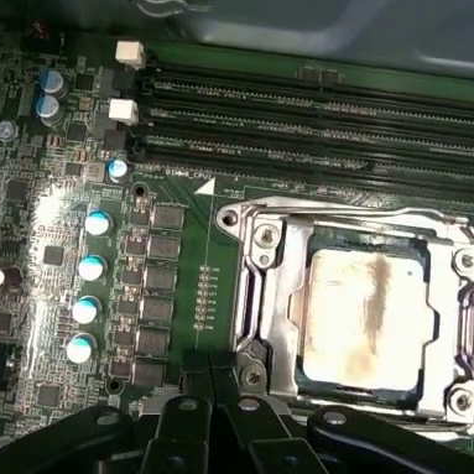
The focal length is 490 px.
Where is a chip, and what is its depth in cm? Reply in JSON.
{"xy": [166, 217], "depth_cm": 16.5}
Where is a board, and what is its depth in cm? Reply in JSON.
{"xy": [56, 165], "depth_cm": 17.4}
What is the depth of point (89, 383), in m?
0.16
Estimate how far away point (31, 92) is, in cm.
17.7
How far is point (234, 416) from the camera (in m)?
0.11
